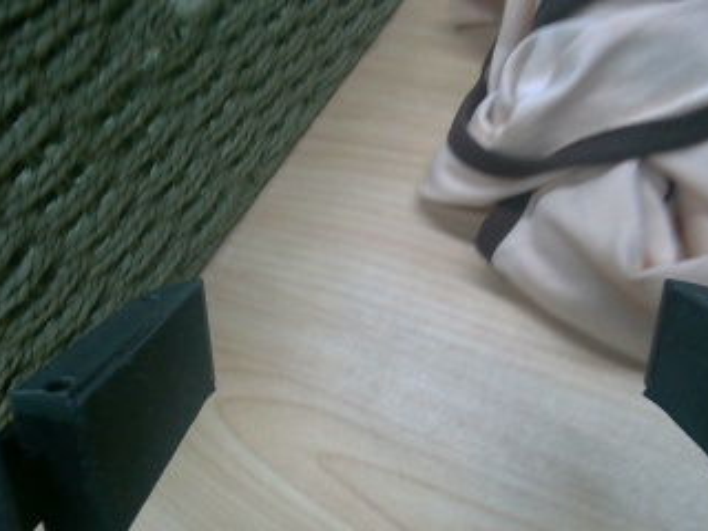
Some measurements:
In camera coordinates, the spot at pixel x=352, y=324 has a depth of 16.6 centimetres.
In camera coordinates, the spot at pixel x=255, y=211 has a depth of 20.2 centimetres.
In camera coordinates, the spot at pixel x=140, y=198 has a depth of 15.8 centimetres.
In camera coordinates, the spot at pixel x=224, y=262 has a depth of 19.2 centimetres.
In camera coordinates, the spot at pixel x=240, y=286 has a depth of 18.4 centimetres.
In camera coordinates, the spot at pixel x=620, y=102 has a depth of 12.5 centimetres.
